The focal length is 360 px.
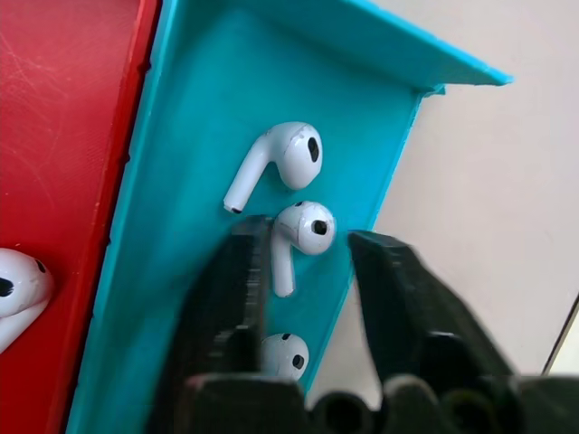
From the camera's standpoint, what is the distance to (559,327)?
6.40 inches

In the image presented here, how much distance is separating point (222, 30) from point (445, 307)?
0.078 m

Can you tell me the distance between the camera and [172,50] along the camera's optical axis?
0.076 m

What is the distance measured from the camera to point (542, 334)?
16.0 cm

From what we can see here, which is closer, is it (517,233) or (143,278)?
(143,278)

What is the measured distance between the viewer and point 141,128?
7.3 centimetres

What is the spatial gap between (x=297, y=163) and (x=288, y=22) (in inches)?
1.32

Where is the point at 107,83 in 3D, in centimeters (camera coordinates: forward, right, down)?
(8.5, -4.2, -3.2)

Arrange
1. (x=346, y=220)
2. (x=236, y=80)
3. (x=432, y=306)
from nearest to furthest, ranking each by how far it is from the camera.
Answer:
(x=432, y=306) → (x=236, y=80) → (x=346, y=220)

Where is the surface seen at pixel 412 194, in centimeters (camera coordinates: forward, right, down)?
(11.9, 4.2, -0.7)

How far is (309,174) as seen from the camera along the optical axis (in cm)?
9.1

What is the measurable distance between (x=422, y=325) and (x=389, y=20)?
57mm

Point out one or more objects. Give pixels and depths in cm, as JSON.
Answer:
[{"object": "earbud", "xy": [298, 231], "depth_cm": 9.5}, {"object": "blue tray", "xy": [209, 136], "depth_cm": 9.2}]

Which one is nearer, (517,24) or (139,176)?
(139,176)

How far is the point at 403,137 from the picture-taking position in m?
0.110

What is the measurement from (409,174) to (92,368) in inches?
4.15

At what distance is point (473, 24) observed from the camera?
4.32 inches

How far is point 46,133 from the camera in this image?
0.273ft
